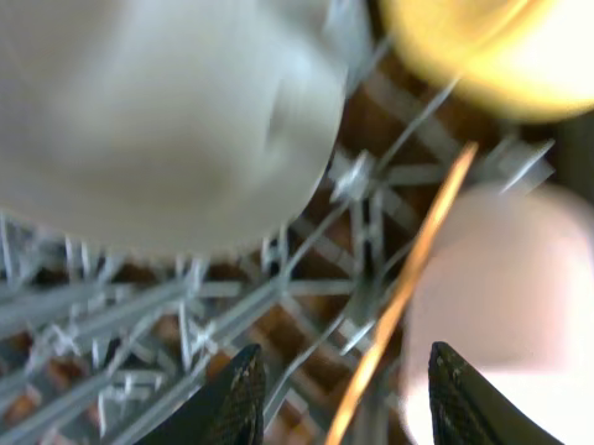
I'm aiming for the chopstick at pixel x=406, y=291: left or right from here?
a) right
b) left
a)
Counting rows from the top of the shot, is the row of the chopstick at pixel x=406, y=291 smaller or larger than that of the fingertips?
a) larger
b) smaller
b)
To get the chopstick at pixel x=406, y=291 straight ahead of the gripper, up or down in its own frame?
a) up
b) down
b)
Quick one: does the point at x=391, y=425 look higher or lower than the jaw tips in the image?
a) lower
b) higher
a)
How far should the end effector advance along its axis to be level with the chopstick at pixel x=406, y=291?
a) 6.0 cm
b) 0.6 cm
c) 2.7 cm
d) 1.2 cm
a)
